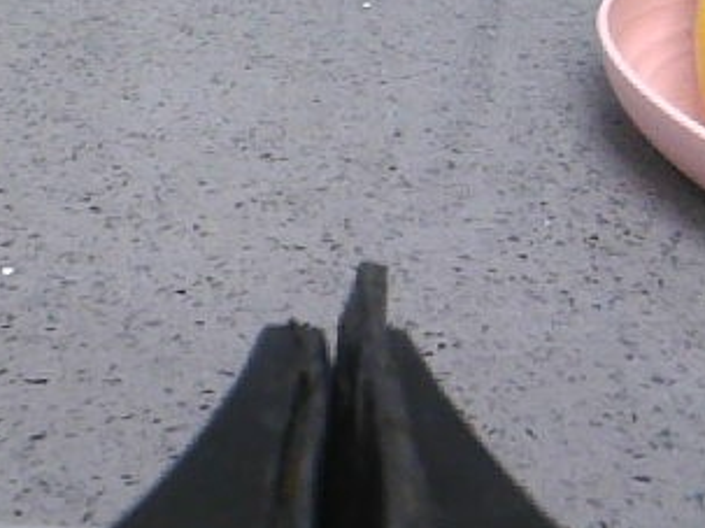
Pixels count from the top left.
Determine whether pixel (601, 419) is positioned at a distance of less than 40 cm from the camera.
yes
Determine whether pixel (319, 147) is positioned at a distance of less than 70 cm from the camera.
yes
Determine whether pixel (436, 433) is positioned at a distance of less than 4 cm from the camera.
no
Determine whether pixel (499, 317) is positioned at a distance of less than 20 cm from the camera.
no
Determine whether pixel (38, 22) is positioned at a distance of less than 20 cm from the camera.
no
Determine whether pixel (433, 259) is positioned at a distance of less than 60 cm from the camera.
yes
